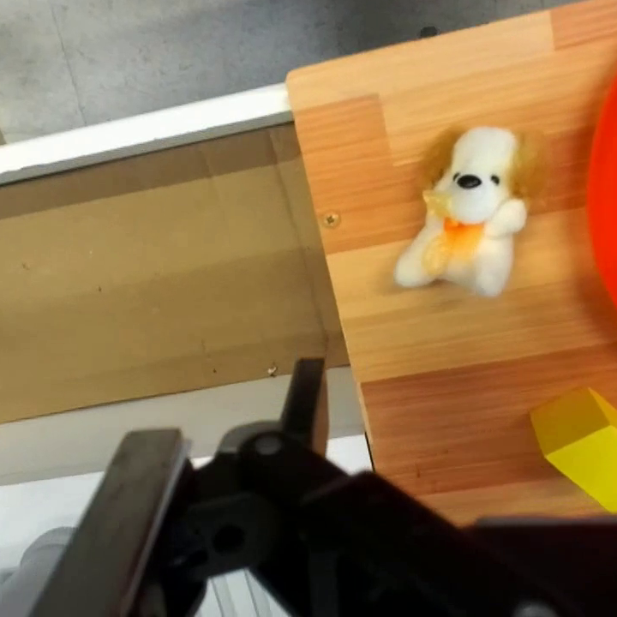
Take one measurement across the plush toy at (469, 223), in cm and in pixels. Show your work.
Actual span ≈ 5.9 cm
Edge pixels: (454, 281), (495, 128)
Span in the image = sqrt((495 - 454)^2 + (281 - 128)^2) = 158 px
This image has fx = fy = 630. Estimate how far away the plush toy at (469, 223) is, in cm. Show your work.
Distance from the camera = focal length * actual span / span in the image = 630 * 5.9 / 158 = 23.5 cm
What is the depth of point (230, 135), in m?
0.341
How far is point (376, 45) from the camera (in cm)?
77.3
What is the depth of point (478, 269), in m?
0.233
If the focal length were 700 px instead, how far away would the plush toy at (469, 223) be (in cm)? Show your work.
Distance from the camera = focal length * actual span / span in the image = 700 * 5.9 / 158 = 26.1 cm
